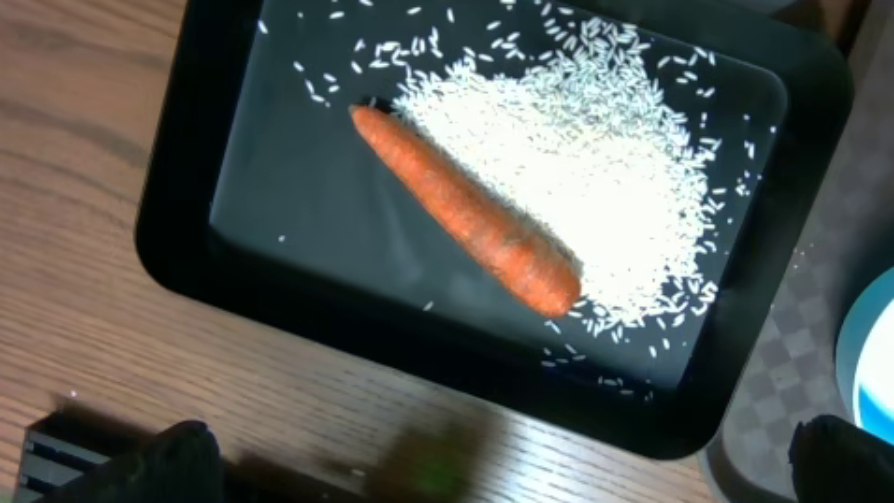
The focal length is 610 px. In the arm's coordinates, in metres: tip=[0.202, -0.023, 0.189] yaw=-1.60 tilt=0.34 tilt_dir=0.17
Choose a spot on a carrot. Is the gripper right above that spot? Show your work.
Carrot: at (494, 236)
Going straight down, the gripper lands at: (526, 268)
Error right in the picture ≈ -0.014 m
Error up in the picture ≈ 0.013 m
Picture right, in the arm's axes = (cos(yaw), sin(yaw)) = (cos(-1.60), sin(-1.60)) = (-0.029, -1.000)
Picture up, in the arm's axes = (-sin(yaw), cos(yaw)) = (1.000, -0.029)
Move = error right · picture right + error up · picture up = -0.014 · (-0.029, -1.000) + 0.013 · (1.000, -0.029) = (0.013, 0.014) m
Goal = tip + move = (0.202, -0.023) + (0.013, 0.014) = (0.215, -0.009) m
Length of the move = √(0.013² + 0.014²) = 0.019 m
Lined up (within 0.02 m)? 0.019 < 0.02, so yes
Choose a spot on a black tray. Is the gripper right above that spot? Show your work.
Black tray: at (259, 180)
Going straight down, the gripper lands at: (526, 268)
Error right in the picture ≈ -0.133 m
Error up in the picture ≈ 0.035 m
Picture right, in the arm's axes = (cos(yaw), sin(yaw)) = (cos(-1.60), sin(-1.60)) = (-0.029, -1.000)
Picture up, in the arm's axes = (-sin(yaw), cos(yaw)) = (1.000, -0.029)
Move = error right · picture right + error up · picture up = -0.133 · (-0.029, -1.000) + 0.035 · (1.000, -0.029) = (0.039, 0.132) m
Goal = tip + move = (0.202, -0.023) + (0.039, 0.132) = (0.241, 0.109) m
Length of the move = √(0.039² + 0.132²) = 0.138 m
Lined up (within 0.02 m)? 0.138 ≥ 0.02, so no
